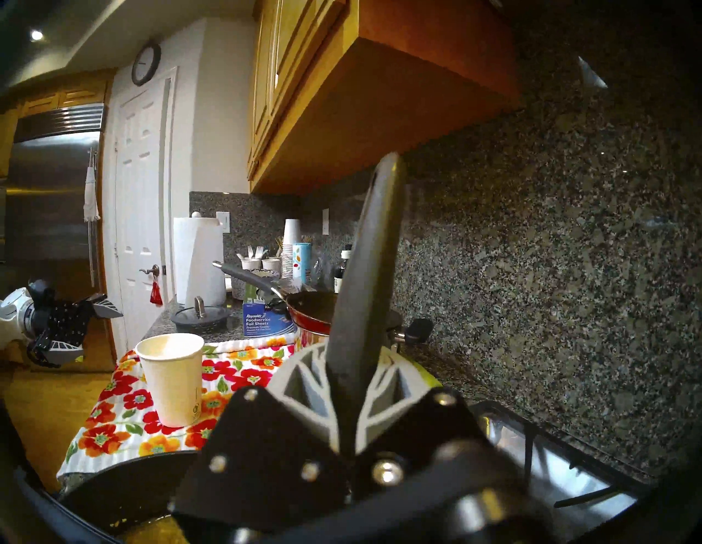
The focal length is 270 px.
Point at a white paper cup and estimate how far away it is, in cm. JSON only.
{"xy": [171, 357], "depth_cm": 29.3}
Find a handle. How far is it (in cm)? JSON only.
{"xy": [242, 274], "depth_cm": 52.7}
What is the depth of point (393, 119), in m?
0.457
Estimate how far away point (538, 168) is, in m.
0.342
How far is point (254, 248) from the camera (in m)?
1.496
